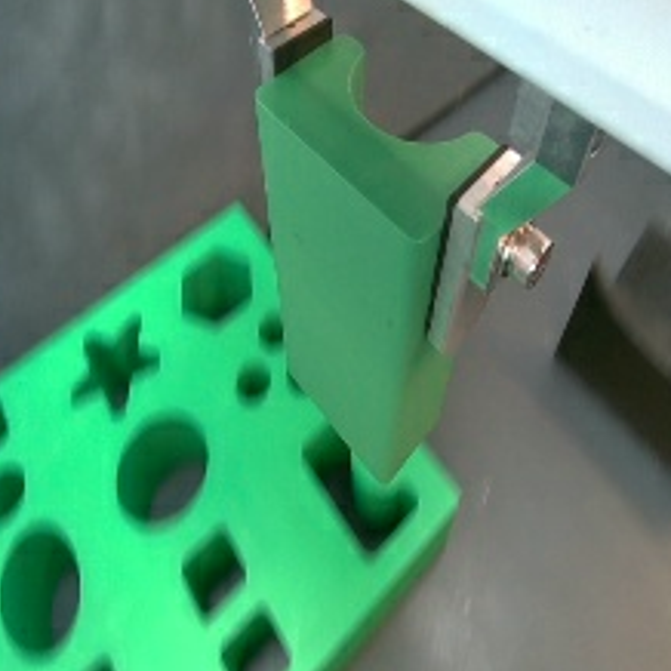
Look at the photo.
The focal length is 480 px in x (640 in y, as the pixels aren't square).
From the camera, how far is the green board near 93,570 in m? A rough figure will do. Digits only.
0.25
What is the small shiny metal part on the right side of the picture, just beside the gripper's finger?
It looks like a metal bolt or screw attached to the gripper finger.
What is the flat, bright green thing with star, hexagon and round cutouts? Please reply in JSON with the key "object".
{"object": "shape-sorting board"}
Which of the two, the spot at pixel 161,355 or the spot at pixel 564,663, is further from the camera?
spot at pixel 161,355
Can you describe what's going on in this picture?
A gripper with metal fingers is holding a green block that has a curved notch cut into one side. Below it, on a dark grey surface, lies a bright green board with holes of various shapes, and the block is right by a notched hole near the board's corner.
